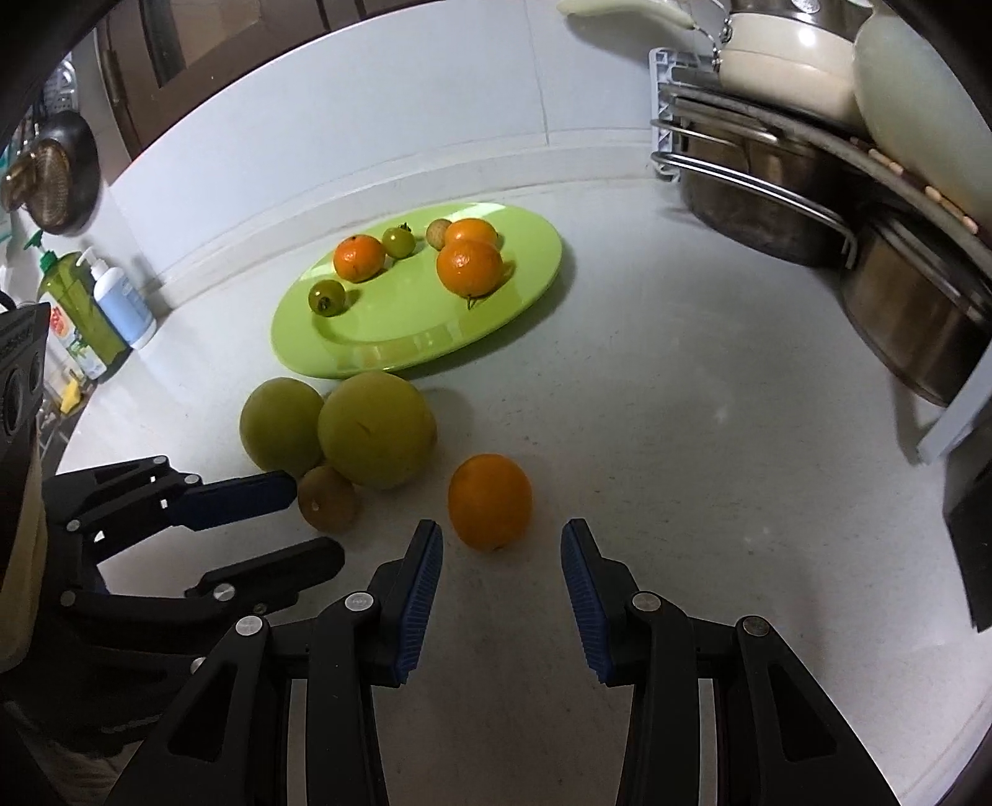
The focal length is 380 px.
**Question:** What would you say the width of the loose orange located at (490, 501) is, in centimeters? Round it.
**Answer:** Roughly 3 cm.

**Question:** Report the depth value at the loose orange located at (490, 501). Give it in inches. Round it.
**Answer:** Roughly 5 in.

